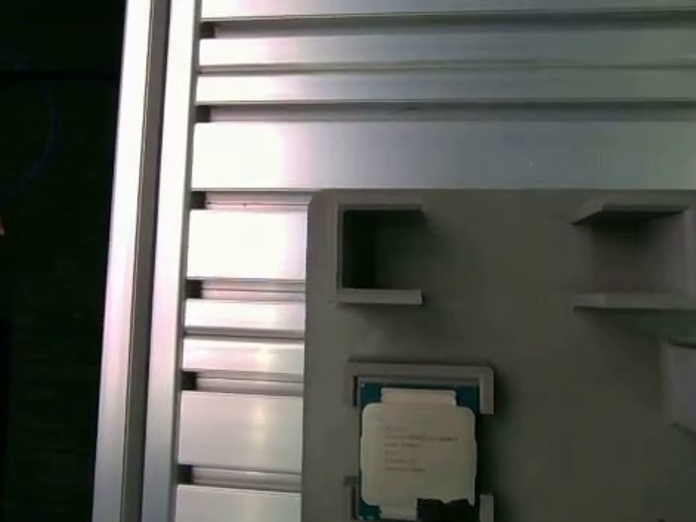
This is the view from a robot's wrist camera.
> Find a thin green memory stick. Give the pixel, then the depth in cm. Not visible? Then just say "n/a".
n/a
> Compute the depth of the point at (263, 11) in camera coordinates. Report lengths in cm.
25.9
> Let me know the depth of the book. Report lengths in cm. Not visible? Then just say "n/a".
n/a
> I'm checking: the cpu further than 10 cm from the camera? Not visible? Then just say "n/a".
Yes.
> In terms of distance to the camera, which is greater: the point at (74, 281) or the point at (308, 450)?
point at (74, 281)
